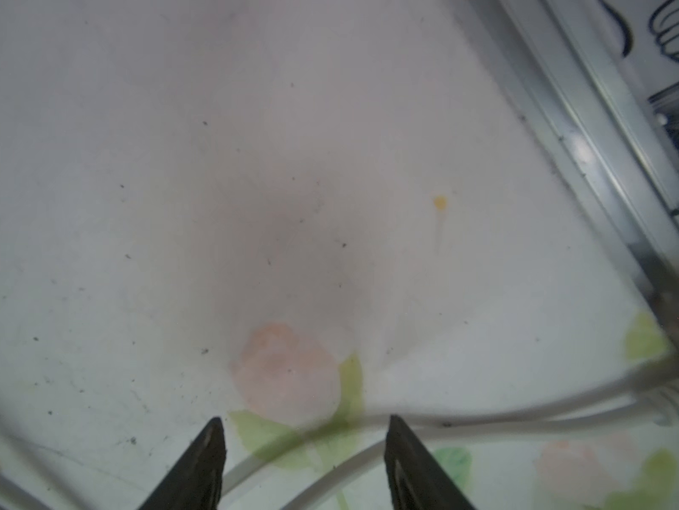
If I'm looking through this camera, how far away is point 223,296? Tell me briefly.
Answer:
Around 10.3 centimeters.
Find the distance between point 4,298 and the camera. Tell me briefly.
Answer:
About 9.3 centimeters.
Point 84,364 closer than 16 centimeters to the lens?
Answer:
yes
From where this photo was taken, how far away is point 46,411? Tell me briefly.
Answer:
Maybe 10.0 centimeters.
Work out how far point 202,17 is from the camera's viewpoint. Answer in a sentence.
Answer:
The depth is 8.9 centimeters.
